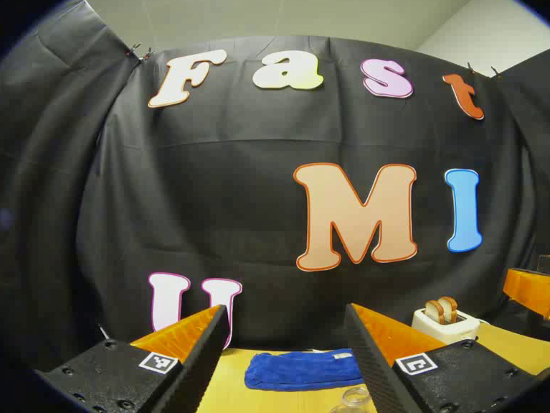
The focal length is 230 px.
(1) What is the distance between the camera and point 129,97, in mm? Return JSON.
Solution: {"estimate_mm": 706}
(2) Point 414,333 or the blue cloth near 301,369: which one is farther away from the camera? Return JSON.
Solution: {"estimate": "blue cloth near 301,369"}
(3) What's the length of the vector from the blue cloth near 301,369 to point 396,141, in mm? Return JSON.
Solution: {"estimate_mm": 766}
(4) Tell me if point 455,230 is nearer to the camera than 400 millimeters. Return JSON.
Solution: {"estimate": false}
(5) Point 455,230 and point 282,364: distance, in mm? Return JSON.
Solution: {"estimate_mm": 657}
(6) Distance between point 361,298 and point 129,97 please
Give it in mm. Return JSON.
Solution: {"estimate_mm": 1173}
